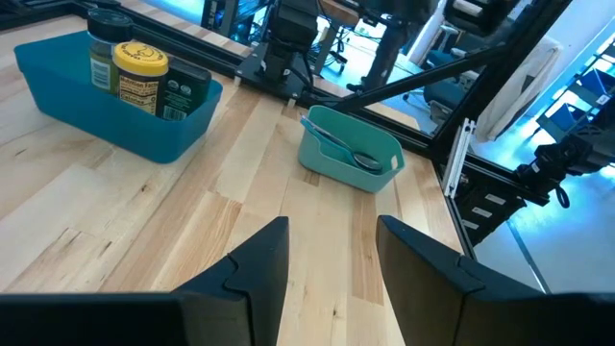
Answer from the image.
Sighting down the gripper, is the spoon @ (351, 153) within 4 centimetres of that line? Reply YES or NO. NO
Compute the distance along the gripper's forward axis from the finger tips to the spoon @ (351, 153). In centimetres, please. 37.0 centimetres
